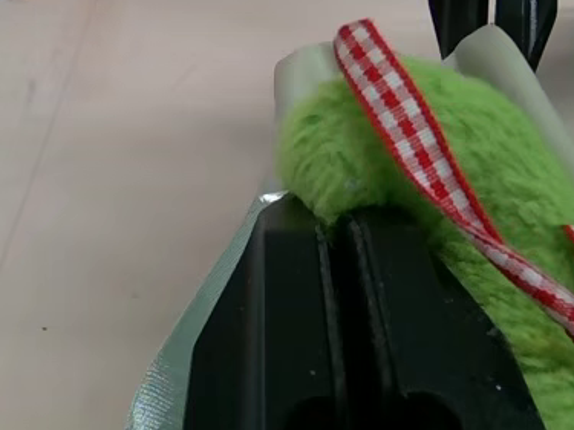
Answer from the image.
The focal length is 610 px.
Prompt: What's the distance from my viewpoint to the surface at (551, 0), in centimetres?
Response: 17.3 centimetres

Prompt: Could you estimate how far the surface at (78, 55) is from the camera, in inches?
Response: 18.6 inches

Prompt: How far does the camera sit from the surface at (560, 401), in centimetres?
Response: 6.9 centimetres

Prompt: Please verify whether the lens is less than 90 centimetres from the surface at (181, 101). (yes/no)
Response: yes

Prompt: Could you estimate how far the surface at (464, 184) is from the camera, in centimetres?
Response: 7.7 centimetres

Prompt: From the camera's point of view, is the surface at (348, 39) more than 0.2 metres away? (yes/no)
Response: no

